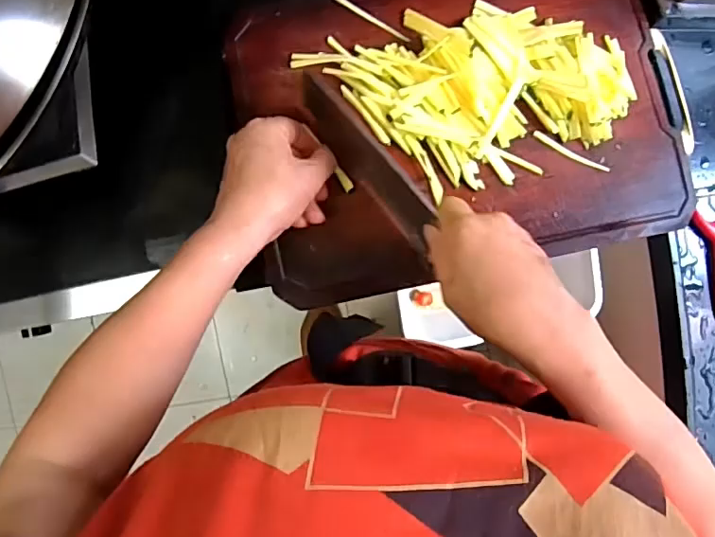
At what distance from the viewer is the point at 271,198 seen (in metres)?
0.389

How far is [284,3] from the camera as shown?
47.4 centimetres

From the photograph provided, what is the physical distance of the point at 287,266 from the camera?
0.468 m

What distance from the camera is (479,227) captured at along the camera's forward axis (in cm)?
35.3

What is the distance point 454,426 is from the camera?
0.261m

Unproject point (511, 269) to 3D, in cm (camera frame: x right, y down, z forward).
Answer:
(9.1, 0.0, 33.6)

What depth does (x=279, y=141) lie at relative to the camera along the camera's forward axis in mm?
405

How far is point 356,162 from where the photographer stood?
47.2 cm

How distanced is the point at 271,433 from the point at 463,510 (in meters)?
0.091

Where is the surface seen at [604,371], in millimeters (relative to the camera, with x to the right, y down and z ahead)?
(145, 59, 316)

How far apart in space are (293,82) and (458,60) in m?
0.137

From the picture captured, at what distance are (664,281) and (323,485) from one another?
0.435m

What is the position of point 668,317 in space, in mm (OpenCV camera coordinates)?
(310, 45, 520)

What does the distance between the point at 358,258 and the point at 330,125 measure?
112 millimetres

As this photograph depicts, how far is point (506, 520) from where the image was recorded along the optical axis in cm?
22.8

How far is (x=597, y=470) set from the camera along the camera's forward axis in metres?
0.248
